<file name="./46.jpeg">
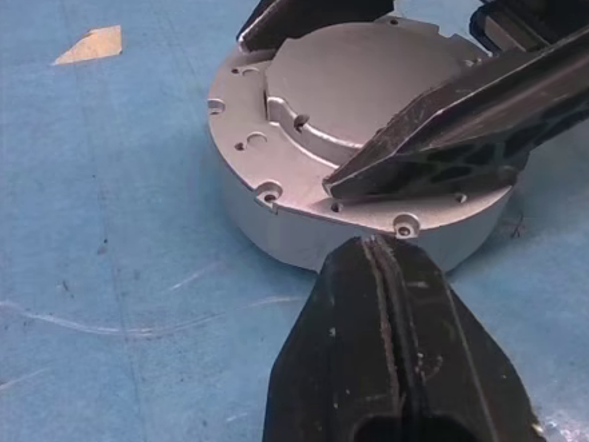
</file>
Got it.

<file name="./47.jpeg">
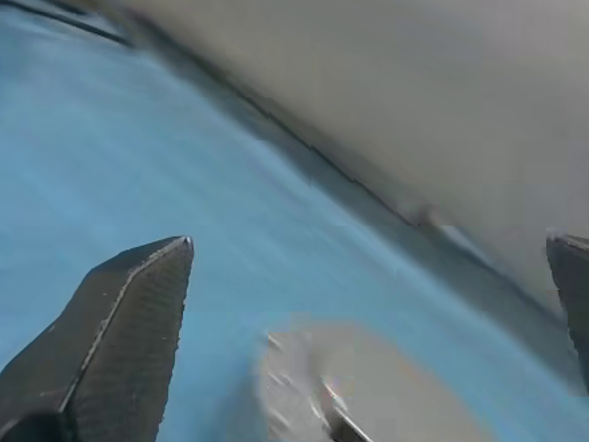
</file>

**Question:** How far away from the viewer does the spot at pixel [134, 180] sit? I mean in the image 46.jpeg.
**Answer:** 179 millimeters.

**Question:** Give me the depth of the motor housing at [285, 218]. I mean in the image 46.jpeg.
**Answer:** The camera is 130 millimeters from the motor housing at [285, 218].

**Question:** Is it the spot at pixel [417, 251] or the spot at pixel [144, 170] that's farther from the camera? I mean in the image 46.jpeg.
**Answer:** That would be the spot at pixel [144, 170].

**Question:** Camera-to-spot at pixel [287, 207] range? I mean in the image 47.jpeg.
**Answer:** 466 millimeters.

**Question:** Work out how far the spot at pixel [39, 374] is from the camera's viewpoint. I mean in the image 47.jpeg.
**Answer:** It's 62 millimeters away.

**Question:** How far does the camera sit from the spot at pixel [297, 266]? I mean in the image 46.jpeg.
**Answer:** The depth is 160 millimeters.

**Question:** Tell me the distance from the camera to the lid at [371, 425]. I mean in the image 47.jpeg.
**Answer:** That's 152 millimeters.

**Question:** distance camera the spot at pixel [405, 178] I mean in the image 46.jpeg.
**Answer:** 122 millimeters or so.

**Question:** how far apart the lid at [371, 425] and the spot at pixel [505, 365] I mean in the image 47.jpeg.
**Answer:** Close to 302 millimeters.

